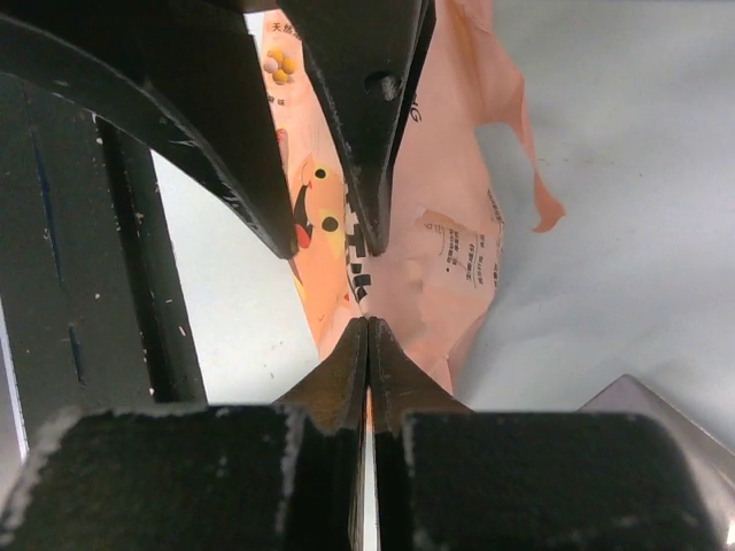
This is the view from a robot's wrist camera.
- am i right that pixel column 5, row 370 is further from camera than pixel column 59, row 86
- yes
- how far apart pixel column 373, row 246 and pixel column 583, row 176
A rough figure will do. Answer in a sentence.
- In the real scene, pixel column 373, row 246 and pixel column 583, row 176 are separated by 9 inches, point to point.
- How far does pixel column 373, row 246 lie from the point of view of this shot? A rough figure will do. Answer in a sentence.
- The range from the camera to pixel column 373, row 246 is 6 inches.
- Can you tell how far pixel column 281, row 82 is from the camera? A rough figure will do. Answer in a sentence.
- The z-distance from the camera to pixel column 281, row 82 is 9 inches.
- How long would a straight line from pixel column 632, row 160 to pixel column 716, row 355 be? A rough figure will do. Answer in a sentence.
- In the real scene, pixel column 632, row 160 and pixel column 716, row 355 are separated by 5 inches, point to point.
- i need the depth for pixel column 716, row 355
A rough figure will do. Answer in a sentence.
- The distance between the lens and pixel column 716, row 355 is 11 inches.
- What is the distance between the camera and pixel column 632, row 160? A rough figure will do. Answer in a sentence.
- Along the camera's viewing axis, pixel column 632, row 160 is 12 inches out.
